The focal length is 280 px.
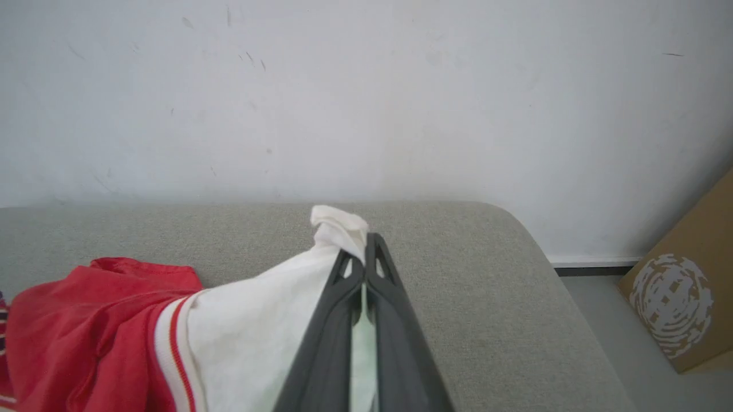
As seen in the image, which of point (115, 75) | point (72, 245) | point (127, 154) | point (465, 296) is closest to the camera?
point (465, 296)

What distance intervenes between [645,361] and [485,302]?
59.8 centimetres

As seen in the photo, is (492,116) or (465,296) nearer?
(465,296)

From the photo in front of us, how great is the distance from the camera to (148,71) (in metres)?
0.437

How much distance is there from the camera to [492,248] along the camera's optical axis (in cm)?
40.9

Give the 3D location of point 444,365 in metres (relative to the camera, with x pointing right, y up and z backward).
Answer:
(0.078, -0.159, -0.276)

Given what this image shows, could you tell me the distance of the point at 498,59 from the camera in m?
0.429

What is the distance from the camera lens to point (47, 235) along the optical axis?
416 millimetres

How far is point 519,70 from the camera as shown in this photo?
44.0 cm

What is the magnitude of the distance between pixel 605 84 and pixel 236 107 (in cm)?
61.6

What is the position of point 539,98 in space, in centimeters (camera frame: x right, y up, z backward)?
(29.5, 17.9, -46.9)

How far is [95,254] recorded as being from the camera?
1.245ft

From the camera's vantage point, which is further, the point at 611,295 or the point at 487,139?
the point at 611,295

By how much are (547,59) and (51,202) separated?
3.442 feet

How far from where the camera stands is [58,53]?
41.5 centimetres

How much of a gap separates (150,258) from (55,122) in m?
0.378

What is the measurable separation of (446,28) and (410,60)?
0.214ft

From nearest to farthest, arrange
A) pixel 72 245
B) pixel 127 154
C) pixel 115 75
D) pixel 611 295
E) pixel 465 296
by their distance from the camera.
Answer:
1. pixel 465 296
2. pixel 72 245
3. pixel 115 75
4. pixel 127 154
5. pixel 611 295

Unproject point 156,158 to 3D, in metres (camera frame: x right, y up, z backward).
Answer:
(-0.407, 0.090, -0.546)

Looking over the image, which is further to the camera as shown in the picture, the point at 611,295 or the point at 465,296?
the point at 611,295

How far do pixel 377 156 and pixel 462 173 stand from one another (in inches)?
6.96

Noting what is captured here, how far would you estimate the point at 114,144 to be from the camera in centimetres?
52.4

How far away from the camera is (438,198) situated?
0.612m
